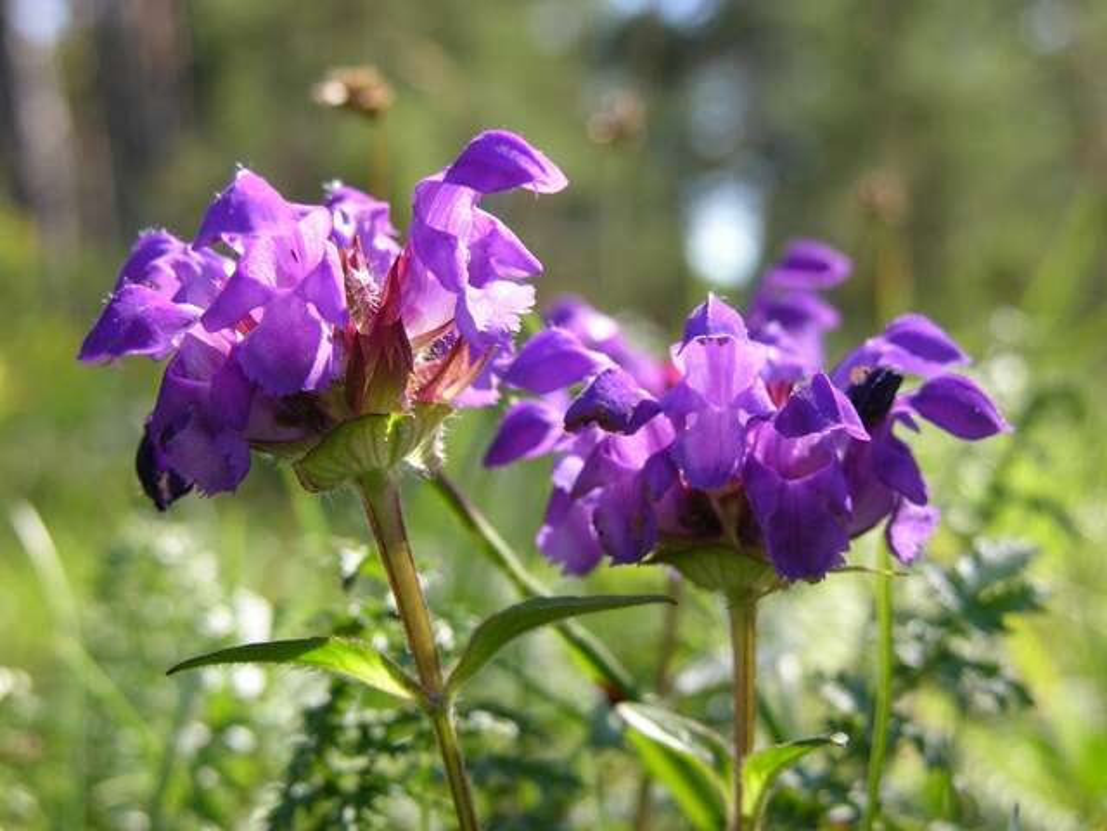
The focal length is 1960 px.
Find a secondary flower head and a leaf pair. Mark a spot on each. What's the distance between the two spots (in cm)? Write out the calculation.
Secondary flower head: pixel (735, 428), depth ≈ 19.8 cm
Leaf pair: pixel (391, 674), depth ≈ 19.8 cm
Gap in the image plane ≈ 4.3 cm
Depth gap = 19.8 − 19.8 = 0.0 cm
Total distance = √(gap in the image plane² + depth gap²) = √(4.3² + 0.0²) = 4.3 cm
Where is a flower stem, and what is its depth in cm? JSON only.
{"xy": [537, 589], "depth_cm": 23.7}
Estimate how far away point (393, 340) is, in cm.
19.8
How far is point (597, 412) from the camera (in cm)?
19.5
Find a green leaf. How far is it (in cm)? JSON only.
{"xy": [319, 660], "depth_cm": 19.0}
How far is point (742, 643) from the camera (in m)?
0.21
